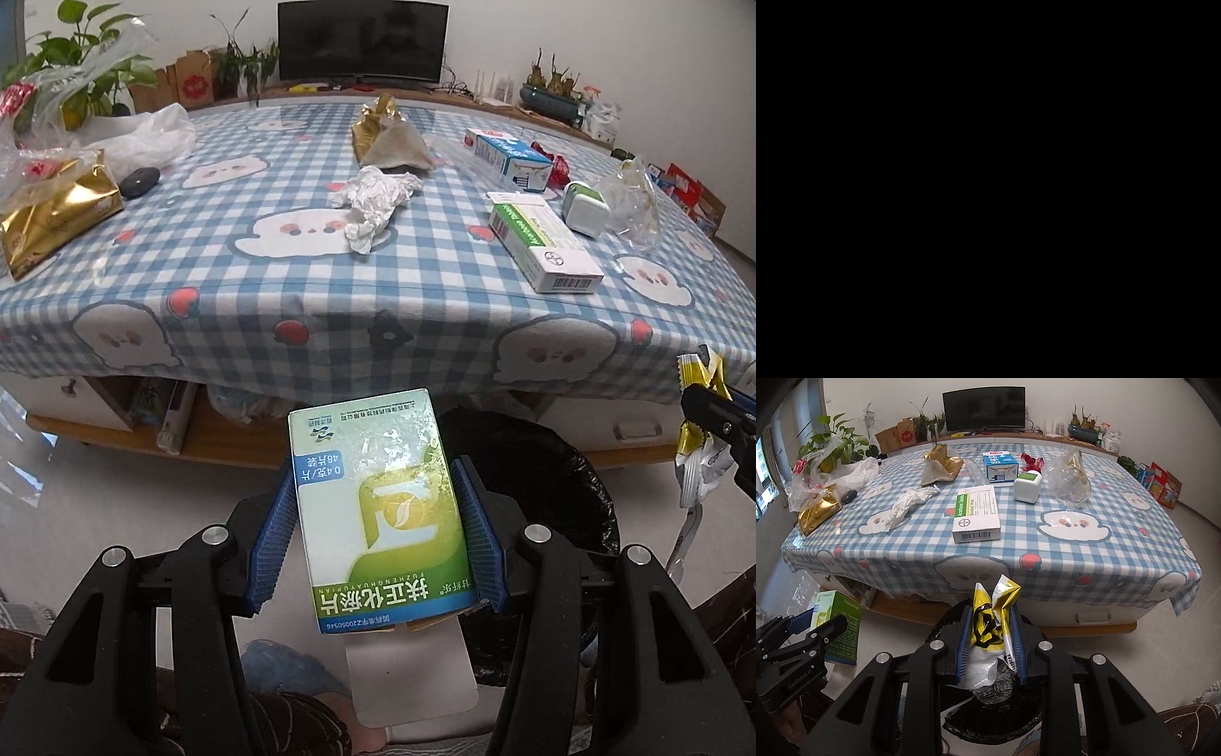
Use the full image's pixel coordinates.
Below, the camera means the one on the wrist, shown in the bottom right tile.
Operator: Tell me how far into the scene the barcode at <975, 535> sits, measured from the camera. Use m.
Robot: 0.225 meters.
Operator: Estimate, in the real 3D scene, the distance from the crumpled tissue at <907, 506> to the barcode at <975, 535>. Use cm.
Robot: 14.8 centimeters.
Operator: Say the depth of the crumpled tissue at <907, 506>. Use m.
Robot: 0.270 meters.
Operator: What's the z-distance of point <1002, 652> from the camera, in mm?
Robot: 99 millimeters.
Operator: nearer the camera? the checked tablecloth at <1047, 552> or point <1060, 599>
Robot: The checked tablecloth at <1047, 552>.
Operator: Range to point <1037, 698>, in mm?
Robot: 298 millimeters.
